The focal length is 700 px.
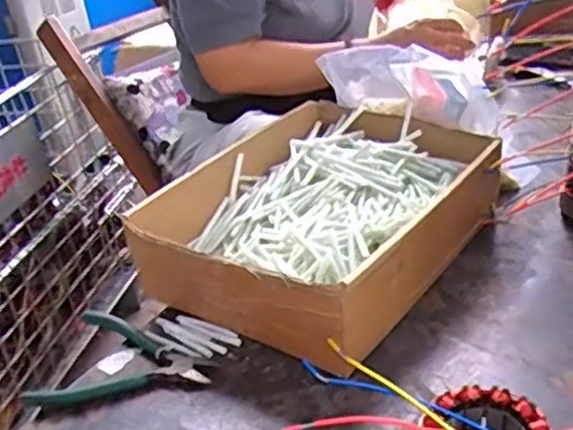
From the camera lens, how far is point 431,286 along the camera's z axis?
25.78 inches

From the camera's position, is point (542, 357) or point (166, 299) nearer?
point (542, 357)

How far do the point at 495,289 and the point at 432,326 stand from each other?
85mm

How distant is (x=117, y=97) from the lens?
1.248 meters

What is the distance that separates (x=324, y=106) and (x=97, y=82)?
61.0cm

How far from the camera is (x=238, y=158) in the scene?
73.5 cm

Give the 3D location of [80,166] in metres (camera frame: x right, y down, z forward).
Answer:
(-0.397, -0.093, 1.379)

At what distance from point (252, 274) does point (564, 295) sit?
0.287 metres

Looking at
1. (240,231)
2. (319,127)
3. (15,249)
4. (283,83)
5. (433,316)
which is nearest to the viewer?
(433,316)

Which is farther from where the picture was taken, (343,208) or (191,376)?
(343,208)

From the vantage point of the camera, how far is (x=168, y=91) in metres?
1.280

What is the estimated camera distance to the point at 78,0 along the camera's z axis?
78.65 inches

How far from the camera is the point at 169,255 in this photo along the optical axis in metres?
0.602

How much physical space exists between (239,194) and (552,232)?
1.072 feet

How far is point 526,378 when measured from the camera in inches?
21.21

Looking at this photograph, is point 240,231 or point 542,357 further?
point 240,231

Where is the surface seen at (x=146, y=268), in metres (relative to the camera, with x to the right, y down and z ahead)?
(-0.124, 0.048, 0.631)

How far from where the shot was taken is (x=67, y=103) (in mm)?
1303

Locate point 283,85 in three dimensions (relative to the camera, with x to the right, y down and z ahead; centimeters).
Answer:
(-0.4, -19.4, 105.8)

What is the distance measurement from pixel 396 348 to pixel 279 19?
59.6cm

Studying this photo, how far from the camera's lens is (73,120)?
133.2cm

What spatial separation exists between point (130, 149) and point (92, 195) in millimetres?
117

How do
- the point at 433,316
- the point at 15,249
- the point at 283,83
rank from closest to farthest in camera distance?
the point at 433,316 → the point at 283,83 → the point at 15,249
